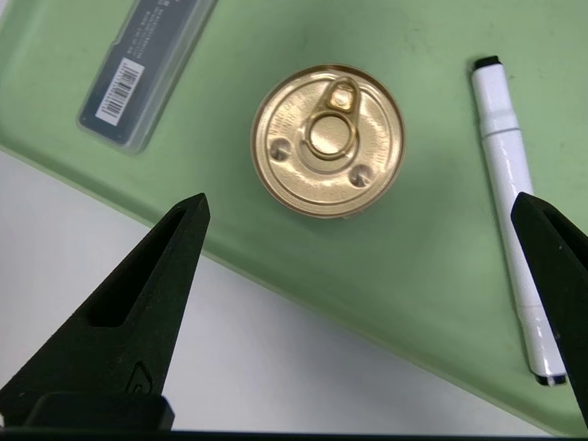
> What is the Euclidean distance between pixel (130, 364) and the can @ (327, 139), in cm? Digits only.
12
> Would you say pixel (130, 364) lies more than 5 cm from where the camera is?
Yes
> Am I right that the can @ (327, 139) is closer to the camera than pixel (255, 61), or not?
Yes
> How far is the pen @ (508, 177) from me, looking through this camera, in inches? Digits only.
7
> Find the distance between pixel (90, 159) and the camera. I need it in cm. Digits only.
23
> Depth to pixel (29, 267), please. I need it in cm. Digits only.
24
